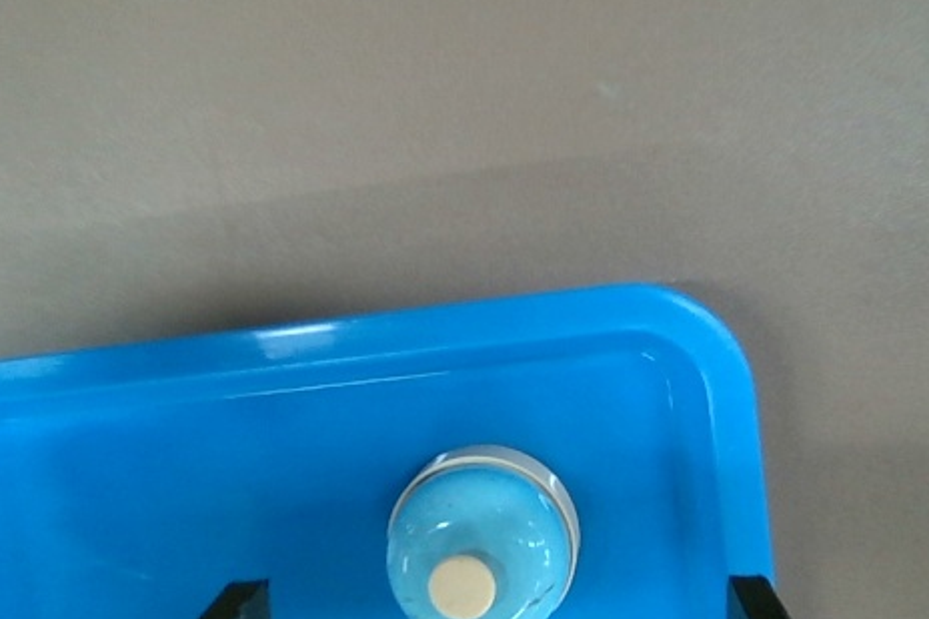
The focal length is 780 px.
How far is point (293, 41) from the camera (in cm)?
26.3
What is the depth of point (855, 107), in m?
0.247
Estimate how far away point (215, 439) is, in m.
0.280
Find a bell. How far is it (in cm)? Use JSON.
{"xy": [481, 549], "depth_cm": 23.3}
